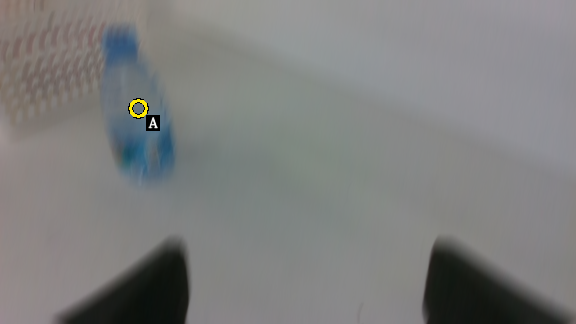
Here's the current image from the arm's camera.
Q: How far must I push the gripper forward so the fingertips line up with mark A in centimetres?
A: 29.8 cm
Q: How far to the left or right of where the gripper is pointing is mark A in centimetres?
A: 15.7 cm left
